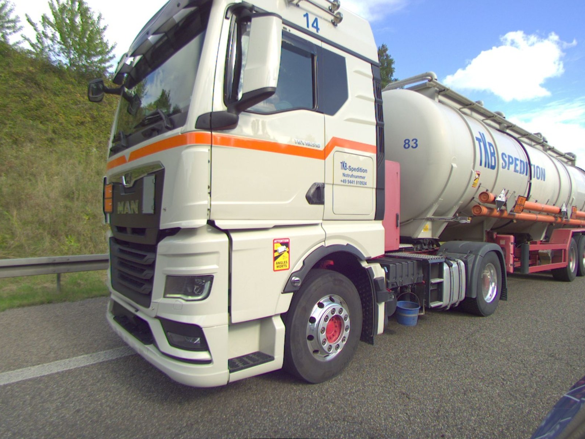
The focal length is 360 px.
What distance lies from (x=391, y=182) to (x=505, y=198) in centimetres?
255

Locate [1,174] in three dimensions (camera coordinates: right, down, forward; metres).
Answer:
(-9.47, -1.40, 11.56)

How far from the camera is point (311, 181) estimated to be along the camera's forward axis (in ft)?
10.2

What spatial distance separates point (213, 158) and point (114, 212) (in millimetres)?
1913

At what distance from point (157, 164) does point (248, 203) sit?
0.79m

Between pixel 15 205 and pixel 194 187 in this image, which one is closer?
pixel 194 187

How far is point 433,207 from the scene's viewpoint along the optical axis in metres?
5.48

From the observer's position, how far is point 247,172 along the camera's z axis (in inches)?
107

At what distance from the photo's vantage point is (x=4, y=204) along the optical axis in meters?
10.4

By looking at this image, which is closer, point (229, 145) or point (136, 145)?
point (229, 145)

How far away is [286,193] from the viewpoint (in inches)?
116

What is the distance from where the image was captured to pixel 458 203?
5.85 metres

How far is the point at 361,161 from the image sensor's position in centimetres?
358

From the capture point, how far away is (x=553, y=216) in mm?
8034

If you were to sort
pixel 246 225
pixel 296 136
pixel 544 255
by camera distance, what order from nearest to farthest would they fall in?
pixel 246 225, pixel 296 136, pixel 544 255

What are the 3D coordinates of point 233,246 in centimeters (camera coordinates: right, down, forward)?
(-46, 20, 281)

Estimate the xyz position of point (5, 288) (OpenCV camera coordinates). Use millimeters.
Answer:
(-6430, 1492, 7998)

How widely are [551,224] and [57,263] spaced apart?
1181cm

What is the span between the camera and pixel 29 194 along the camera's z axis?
10.9 metres

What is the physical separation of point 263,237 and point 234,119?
864 millimetres

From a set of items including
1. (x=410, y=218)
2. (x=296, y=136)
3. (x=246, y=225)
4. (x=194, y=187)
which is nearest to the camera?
(x=194, y=187)

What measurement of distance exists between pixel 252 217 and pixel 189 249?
521 millimetres

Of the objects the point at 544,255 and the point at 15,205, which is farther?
the point at 15,205
